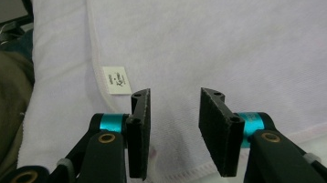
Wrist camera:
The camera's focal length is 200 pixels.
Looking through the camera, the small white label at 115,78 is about 16 centimetres away.
